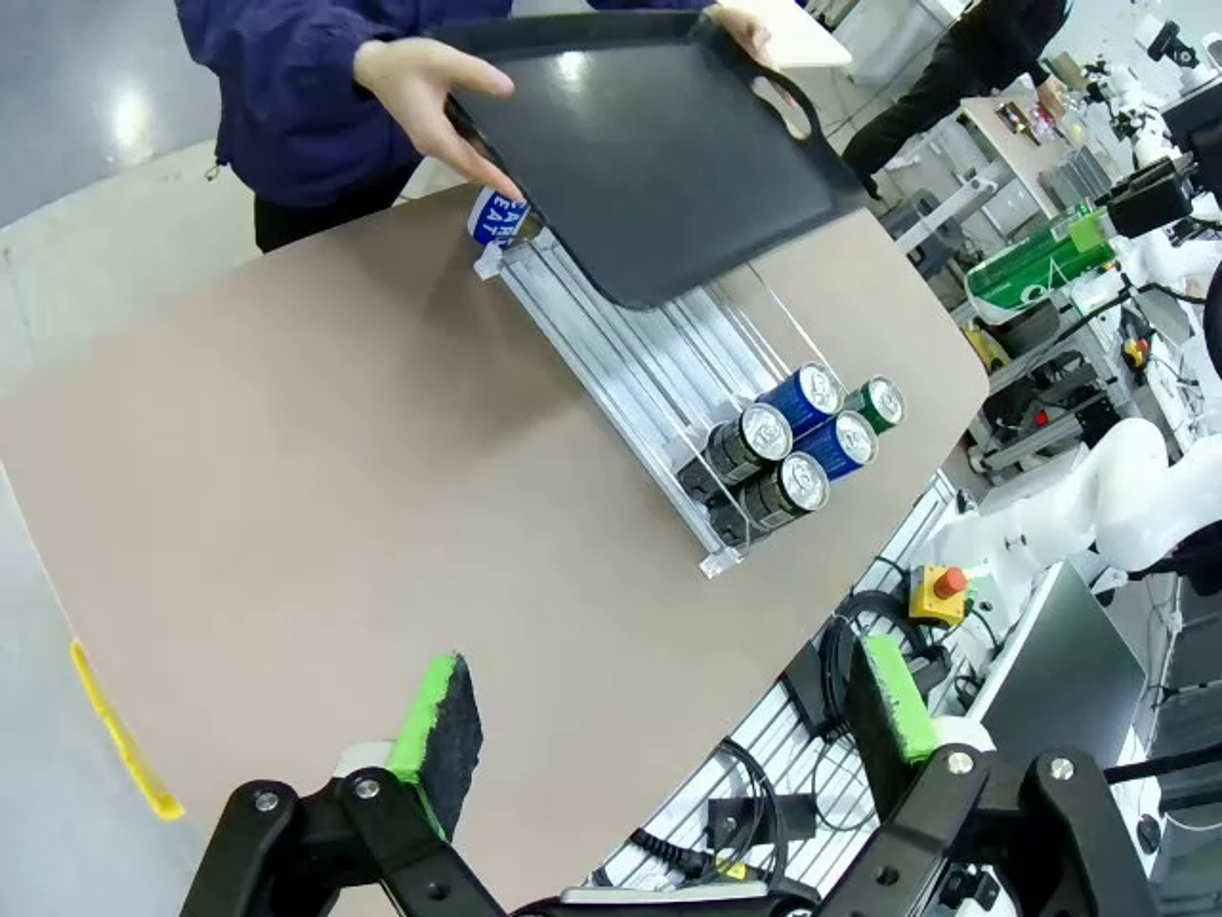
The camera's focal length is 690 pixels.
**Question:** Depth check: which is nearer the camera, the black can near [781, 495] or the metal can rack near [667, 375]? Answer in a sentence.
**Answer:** That would be the black can.

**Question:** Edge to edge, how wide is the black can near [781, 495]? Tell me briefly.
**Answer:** 4.8 centimeters or so.

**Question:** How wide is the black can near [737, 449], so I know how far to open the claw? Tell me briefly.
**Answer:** Best guess: 5.0 centimeters.

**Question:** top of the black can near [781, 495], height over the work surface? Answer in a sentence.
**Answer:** Its top is 12.8 centimeters up.

